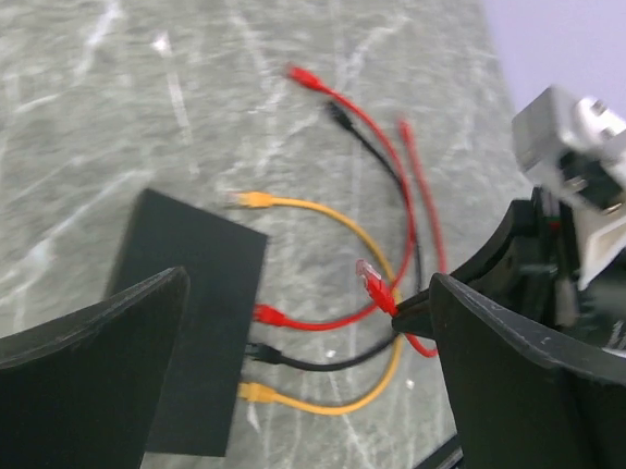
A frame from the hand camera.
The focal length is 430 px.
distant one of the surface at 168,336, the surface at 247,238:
The surface at 247,238
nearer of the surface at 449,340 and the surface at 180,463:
The surface at 449,340
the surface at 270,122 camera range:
39.4 centimetres
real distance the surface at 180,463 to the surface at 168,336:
19.8 centimetres
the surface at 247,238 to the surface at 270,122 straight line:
12.8 centimetres
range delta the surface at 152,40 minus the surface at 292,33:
-9.6 centimetres
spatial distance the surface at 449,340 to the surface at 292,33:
39.7 centimetres
